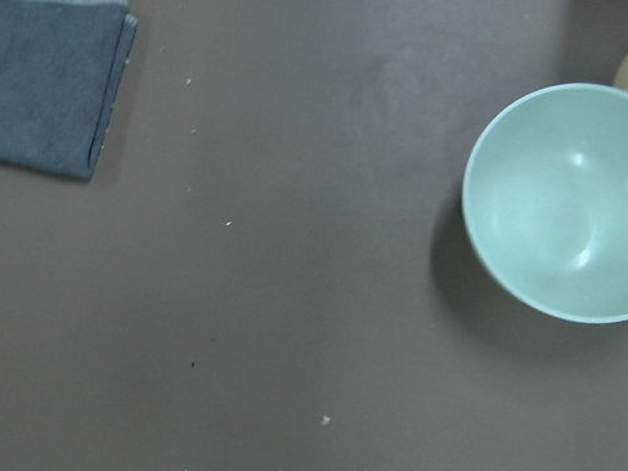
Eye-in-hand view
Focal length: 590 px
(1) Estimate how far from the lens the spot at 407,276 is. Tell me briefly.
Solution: In camera coordinates, the spot at 407,276 has a depth of 375 millimeters.
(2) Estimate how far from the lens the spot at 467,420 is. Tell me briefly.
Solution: In camera coordinates, the spot at 467,420 has a depth of 358 millimeters.
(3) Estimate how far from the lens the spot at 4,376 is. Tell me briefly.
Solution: In camera coordinates, the spot at 4,376 has a depth of 373 millimeters.
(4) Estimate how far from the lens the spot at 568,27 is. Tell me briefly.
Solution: In camera coordinates, the spot at 568,27 has a depth of 400 millimeters.
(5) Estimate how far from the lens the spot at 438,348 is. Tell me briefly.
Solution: In camera coordinates, the spot at 438,348 has a depth of 366 millimeters.
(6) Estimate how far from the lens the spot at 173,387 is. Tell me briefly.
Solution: In camera coordinates, the spot at 173,387 has a depth of 368 millimeters.
